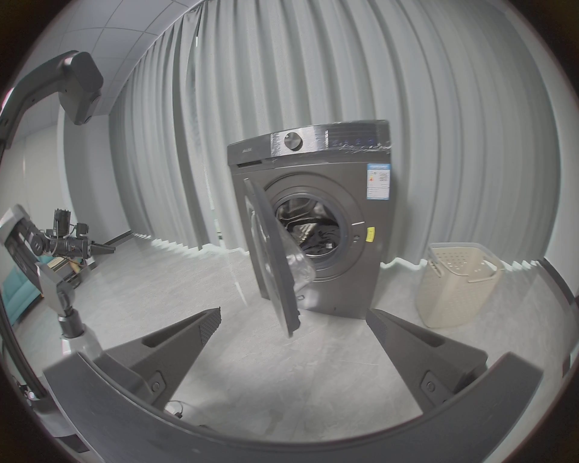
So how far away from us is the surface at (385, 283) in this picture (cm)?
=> Approx. 89 cm
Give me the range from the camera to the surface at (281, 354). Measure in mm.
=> Approx. 582 mm
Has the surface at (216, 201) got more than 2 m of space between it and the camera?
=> No
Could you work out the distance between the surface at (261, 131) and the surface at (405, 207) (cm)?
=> Approx. 111 cm
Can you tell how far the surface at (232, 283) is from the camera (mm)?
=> Approx. 1069 mm
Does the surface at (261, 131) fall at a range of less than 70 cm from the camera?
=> No
